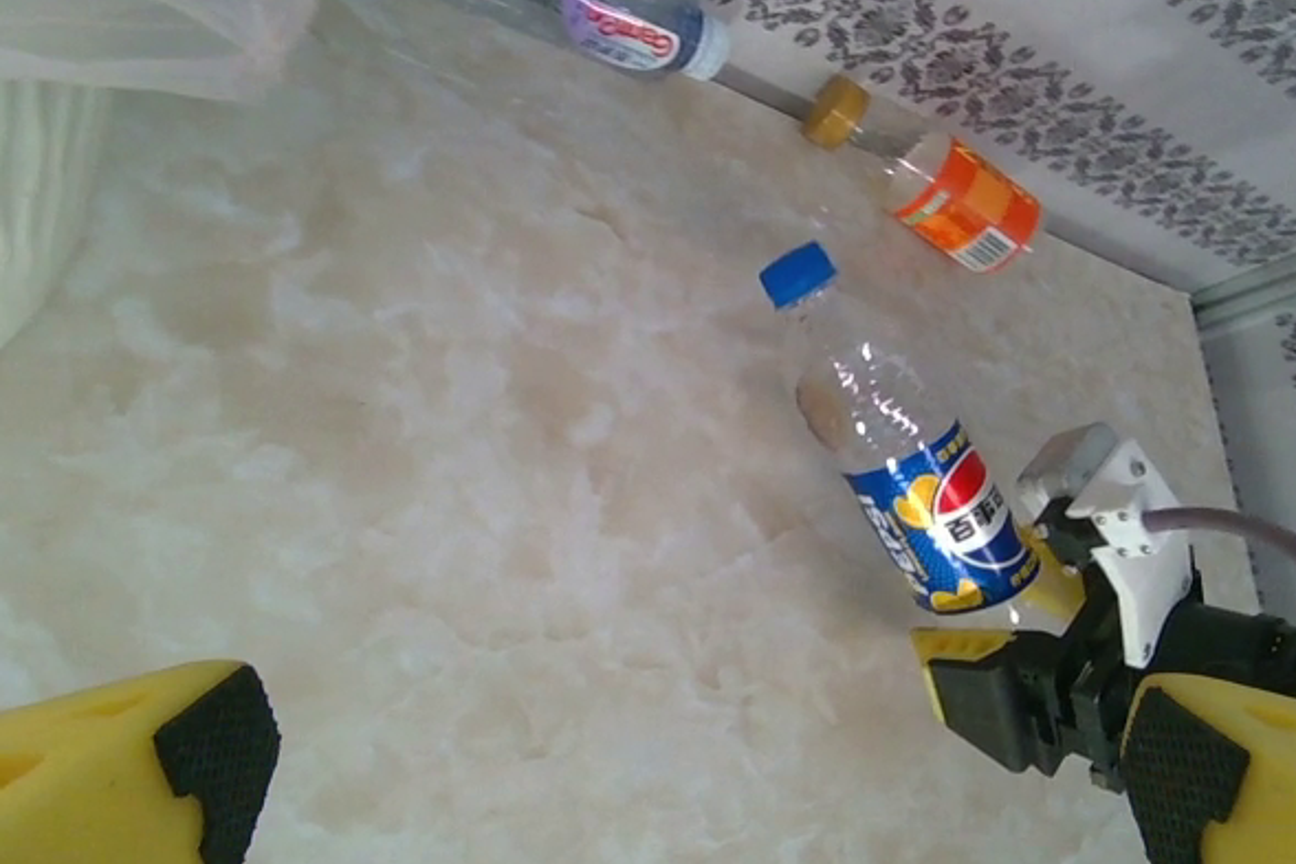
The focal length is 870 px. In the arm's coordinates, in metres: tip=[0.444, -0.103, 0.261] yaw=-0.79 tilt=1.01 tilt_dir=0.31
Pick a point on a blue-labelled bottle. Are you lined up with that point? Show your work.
Blue-labelled bottle: pixel (936, 500)
Going straight down, the gripper lands at: (251, 743)
Gap right in the picture ≈ 0.227 m
Gap up in the picture ≈ 0.097 m
Picture right, in the arm's axes = (cos(yaw), sin(yaw)) = (cos(-0.79), sin(-0.79)) = (0.704, -0.710)
Picture up, in the arm's axes = (-sin(yaw), cos(yaw)) = (0.710, 0.704)
Move = gap right × picture right + gap up × picture up = 0.227 × (0.704, -0.710) + 0.097 × (0.710, 0.704) = (0.229, -0.093) m
New position = tip + move = (0.444, -0.103) + (0.229, -0.093) = (0.673, -0.196) m
Length of the move = √(0.229² + (-0.093)²) = 0.247 m
Lined up (within 0.02 m)? 0.247 ≥ 0.02, so no
